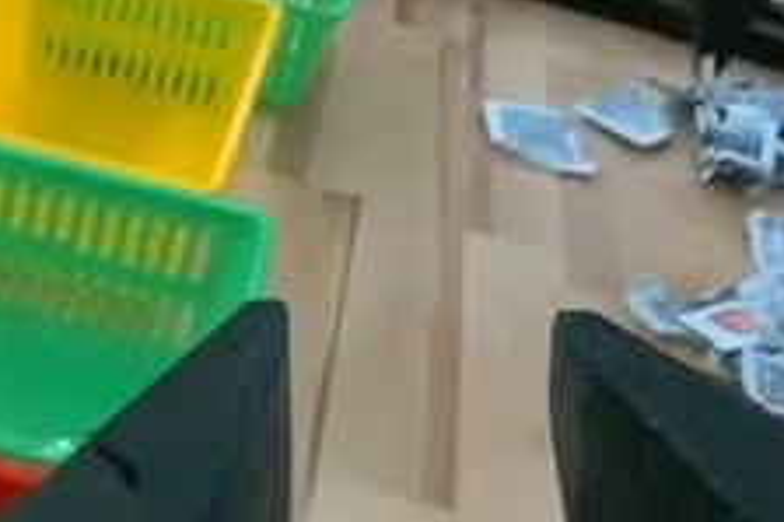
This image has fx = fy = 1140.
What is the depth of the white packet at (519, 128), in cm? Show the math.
Physical size ≈ 5.1 cm
Endpoints: (483, 117), (583, 150)
Size in the image = √((583 - 483)² + (150 - 117)²) = 105 px
Depth = focal length · physical size / size in the image = 1140 · 5.1 / 105 = 55.4 cm
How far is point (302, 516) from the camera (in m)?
0.32
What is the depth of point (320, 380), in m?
0.37
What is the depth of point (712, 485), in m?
0.07
